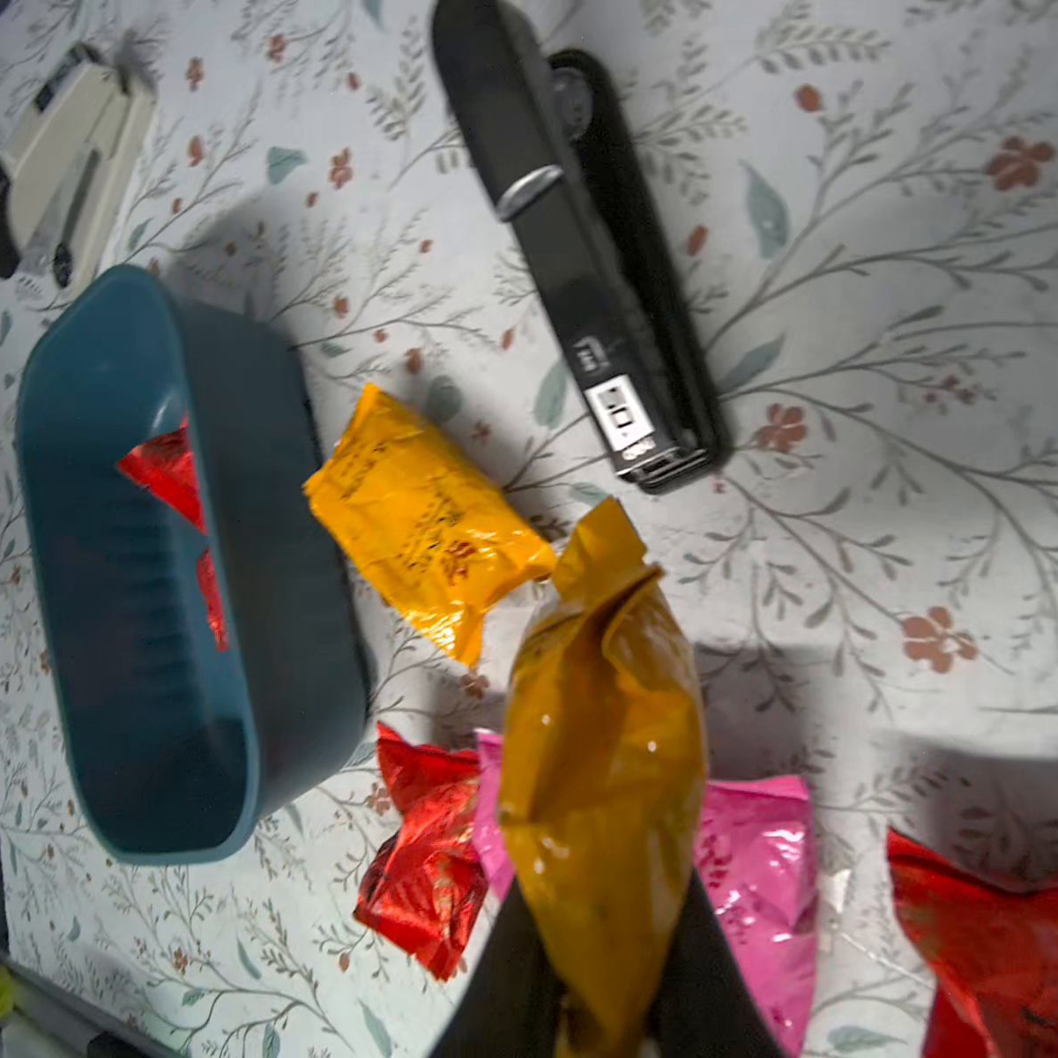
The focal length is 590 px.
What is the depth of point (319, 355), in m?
0.308
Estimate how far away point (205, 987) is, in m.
0.373
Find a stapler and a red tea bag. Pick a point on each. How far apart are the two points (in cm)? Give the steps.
Stapler: at (41, 200), depth ≈ 34.8 cm
Red tea bag: at (159, 465), depth ≈ 30.2 cm
Difference in the image plane ≈ 18.2 cm
Depth difference = 34.8 − 30.2 = 4.6 cm
Straight-line distance = √(difference in the image plane² + depth difference²) = √(18.2² + 4.6²) = 18.8 cm
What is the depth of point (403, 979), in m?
0.291
